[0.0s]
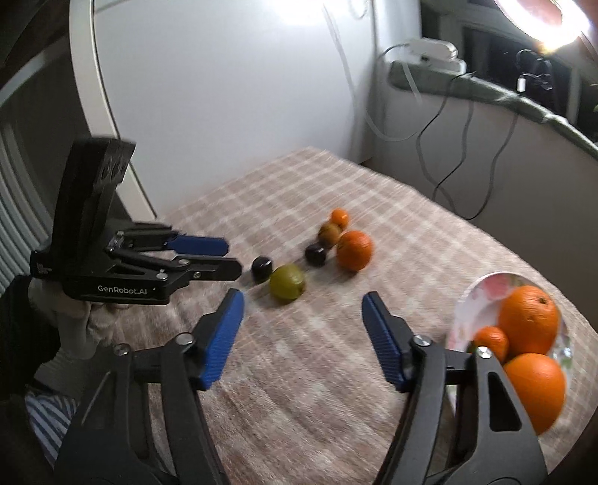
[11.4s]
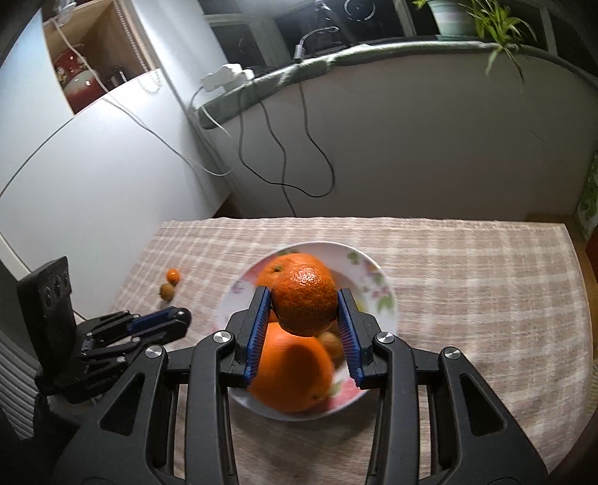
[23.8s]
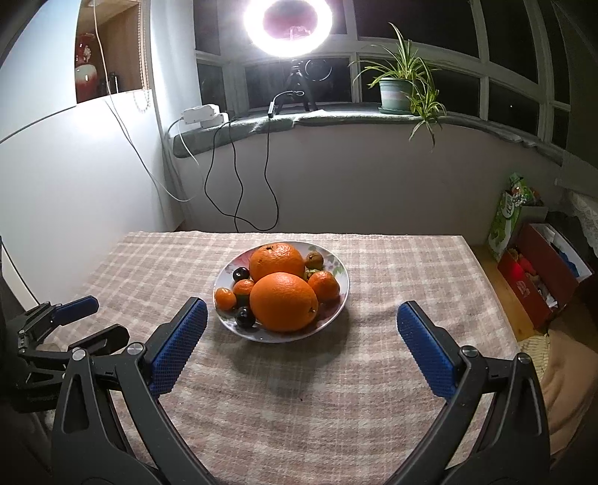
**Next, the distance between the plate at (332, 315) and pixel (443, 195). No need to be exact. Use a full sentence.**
The actual distance between the plate at (332, 315) and pixel (443, 195) is close to 61 centimetres.

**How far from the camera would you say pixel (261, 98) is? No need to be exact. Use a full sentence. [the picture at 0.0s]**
Pixel (261, 98) lies at roughly 37 centimetres from the camera.

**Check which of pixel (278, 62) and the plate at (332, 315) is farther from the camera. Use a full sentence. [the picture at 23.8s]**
Checking pixel (278, 62) against the plate at (332, 315), the farther from the camera turns out to be pixel (278, 62).

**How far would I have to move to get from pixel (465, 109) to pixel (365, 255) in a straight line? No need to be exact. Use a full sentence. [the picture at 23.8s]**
The straight-line distance between pixel (465, 109) and pixel (365, 255) is 141 centimetres.

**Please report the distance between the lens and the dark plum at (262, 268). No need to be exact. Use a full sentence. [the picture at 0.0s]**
The depth of the dark plum at (262, 268) is 22 centimetres.

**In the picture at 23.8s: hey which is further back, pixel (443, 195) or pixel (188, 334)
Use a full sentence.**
As for pixel (443, 195) and pixel (188, 334), the farther away is pixel (443, 195).

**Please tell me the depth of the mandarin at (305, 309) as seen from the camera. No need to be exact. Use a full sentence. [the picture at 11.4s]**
Seen from the camera, the mandarin at (305, 309) lies at a depth of 10 centimetres.

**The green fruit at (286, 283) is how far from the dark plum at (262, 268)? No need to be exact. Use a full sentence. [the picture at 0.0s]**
The Euclidean distance from the dark plum at (262, 268) to the green fruit at (286, 283) measures 3 centimetres.

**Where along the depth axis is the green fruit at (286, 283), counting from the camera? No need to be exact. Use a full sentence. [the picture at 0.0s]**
Relative to the camera, the green fruit at (286, 283) sits at a depth of 20 centimetres.

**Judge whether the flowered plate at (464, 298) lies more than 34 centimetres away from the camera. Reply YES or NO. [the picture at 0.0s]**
NO.

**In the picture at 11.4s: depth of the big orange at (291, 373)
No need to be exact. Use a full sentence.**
The scene depth at the big orange at (291, 373) is 12 centimetres.

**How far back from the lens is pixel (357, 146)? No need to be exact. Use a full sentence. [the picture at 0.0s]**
The estimated depth of pixel (357, 146) from the camera is 62 centimetres.

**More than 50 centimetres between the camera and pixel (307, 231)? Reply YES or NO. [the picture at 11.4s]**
NO.

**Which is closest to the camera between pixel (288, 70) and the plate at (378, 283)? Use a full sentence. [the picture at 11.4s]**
Between pixel (288, 70) and the plate at (378, 283), the lens is nearest to the plate at (378, 283).

